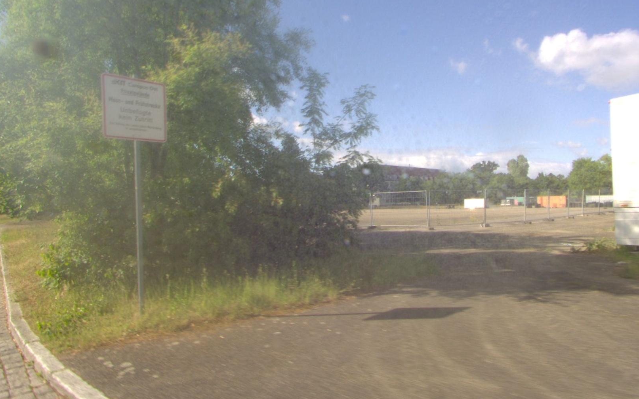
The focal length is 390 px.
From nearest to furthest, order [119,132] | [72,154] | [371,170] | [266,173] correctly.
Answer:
1. [119,132]
2. [72,154]
3. [266,173]
4. [371,170]

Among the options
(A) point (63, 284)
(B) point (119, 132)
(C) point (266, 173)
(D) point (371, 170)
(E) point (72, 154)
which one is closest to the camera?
(B) point (119, 132)

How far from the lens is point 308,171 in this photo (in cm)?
935

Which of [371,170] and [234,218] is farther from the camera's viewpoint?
[371,170]

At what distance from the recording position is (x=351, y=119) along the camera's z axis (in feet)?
29.5

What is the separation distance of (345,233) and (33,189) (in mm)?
5385

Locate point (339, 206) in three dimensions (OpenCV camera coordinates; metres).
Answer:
(0.46, 0.14, 8.88)

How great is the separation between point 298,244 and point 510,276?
4.31m

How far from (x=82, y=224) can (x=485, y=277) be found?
8.31m

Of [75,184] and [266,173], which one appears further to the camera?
[266,173]

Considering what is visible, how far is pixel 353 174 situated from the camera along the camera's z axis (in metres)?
8.65

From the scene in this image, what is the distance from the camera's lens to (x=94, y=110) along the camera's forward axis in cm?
715

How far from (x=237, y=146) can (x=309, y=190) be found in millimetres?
1745

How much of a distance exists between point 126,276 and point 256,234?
2.50 metres

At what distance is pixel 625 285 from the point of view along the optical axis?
6307 mm

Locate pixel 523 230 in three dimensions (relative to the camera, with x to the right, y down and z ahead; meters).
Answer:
(9.89, 1.47, 18.50)

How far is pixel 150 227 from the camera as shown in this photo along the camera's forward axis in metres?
6.29

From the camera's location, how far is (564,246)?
12.3 metres

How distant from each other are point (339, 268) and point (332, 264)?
24 centimetres

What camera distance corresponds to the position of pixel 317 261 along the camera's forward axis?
707 centimetres

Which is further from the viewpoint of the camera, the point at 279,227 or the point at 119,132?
the point at 279,227

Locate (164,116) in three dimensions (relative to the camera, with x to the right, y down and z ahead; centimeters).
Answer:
(-203, -104, 520)

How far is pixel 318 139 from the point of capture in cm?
912
